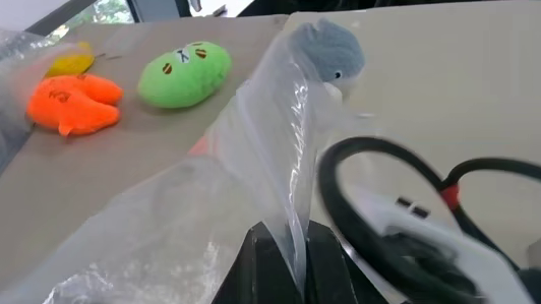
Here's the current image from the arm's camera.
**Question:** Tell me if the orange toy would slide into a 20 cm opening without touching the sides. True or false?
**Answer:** true

